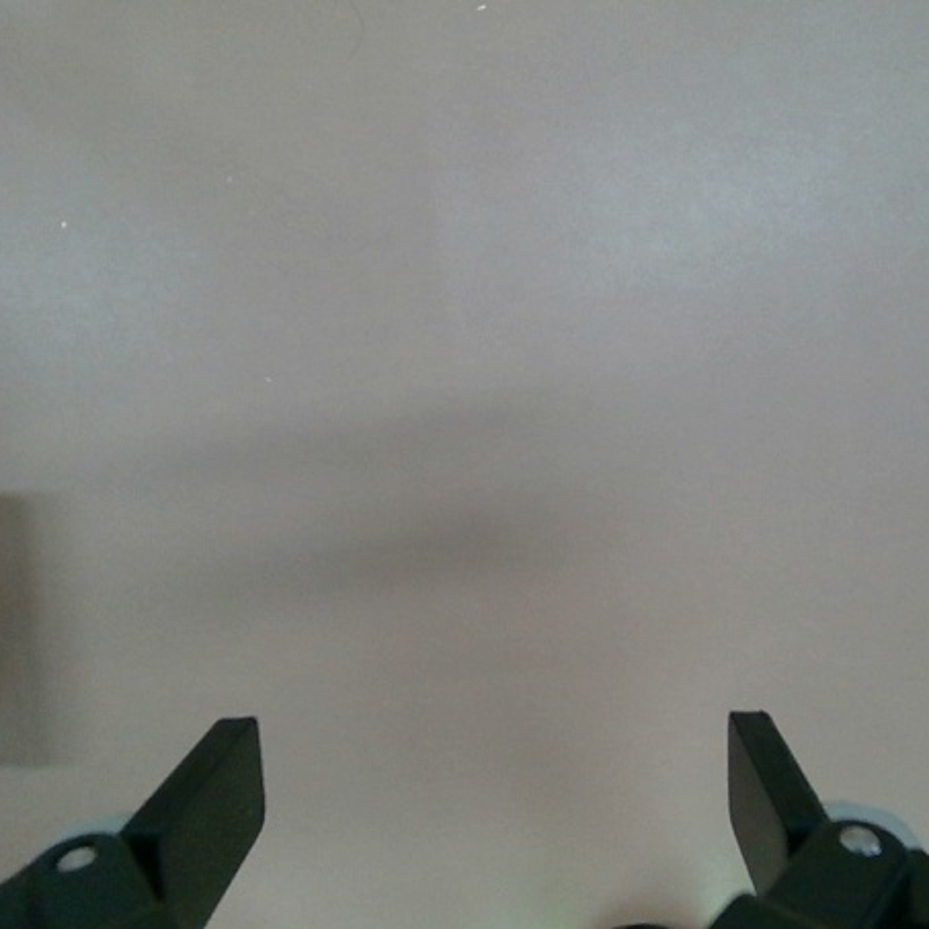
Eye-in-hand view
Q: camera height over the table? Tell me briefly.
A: It's 0.623m up.
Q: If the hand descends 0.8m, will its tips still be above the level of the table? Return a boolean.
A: false
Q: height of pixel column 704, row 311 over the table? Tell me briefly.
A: Its height is 0.000m.
